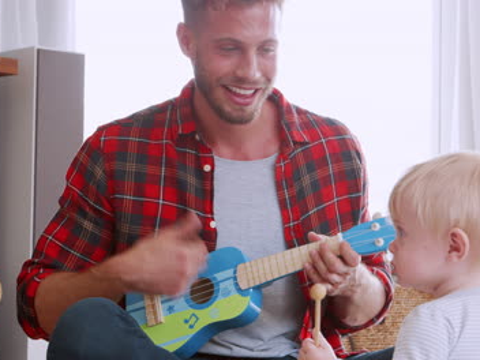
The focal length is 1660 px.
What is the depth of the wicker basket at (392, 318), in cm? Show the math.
Endpoints: (356, 352), (418, 291)
True size ≈ 19.1 cm
Size in pixels = √((418 - 356)² + (352 - 291)²) = 87 px
Distance from the camera = focal length × true size / size in pixels = 1660 × 19.1 / 87 = 364.4 cm
